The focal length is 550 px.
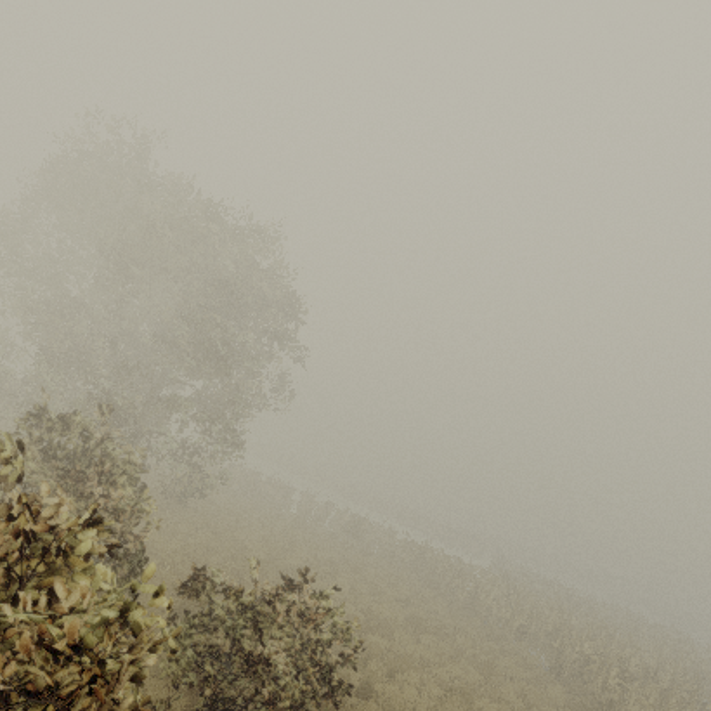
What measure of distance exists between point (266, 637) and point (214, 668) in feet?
2.78

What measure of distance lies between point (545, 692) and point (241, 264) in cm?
1864

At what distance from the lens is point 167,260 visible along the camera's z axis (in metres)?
22.1

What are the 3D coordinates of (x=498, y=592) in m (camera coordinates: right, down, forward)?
(6.51, 10.92, 25.22)

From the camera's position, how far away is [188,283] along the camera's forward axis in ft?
74.9

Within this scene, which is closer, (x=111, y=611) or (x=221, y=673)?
(x=111, y=611)

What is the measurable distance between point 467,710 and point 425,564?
15.6 metres

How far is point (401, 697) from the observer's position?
35.1 ft

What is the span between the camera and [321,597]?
890 centimetres

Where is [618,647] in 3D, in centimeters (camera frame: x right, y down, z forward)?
(1050, 1179, 2213)

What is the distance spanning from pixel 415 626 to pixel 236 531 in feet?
25.5

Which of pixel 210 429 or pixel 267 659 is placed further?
pixel 210 429

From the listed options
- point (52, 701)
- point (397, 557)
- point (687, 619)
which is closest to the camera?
point (52, 701)

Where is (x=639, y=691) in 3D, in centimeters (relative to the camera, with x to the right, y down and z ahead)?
(820, 979, 1598)

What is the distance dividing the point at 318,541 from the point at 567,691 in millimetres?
12576

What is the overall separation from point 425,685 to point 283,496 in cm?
1963

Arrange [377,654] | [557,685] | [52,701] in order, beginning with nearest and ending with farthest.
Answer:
[52,701], [377,654], [557,685]

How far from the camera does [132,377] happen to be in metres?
20.3

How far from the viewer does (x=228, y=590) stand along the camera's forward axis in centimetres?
803

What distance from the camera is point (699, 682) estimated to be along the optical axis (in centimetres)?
2001

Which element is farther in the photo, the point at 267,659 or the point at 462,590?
the point at 462,590
